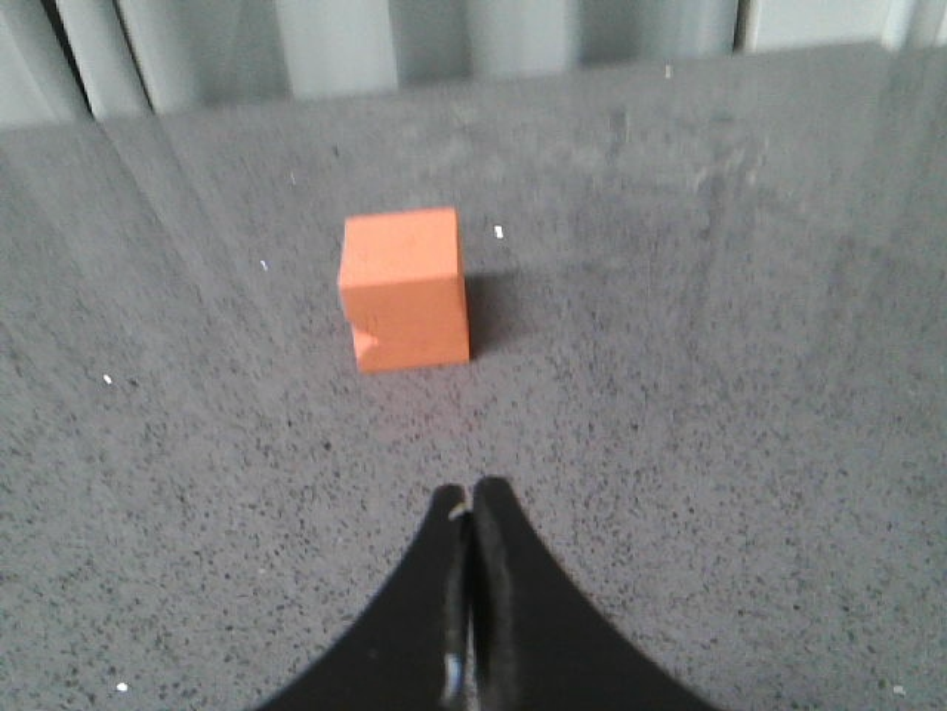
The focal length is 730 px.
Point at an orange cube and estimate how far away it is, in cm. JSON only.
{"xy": [403, 258], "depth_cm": 36.0}
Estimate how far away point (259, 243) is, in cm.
49.2
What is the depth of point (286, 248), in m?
0.486
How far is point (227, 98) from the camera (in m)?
0.678
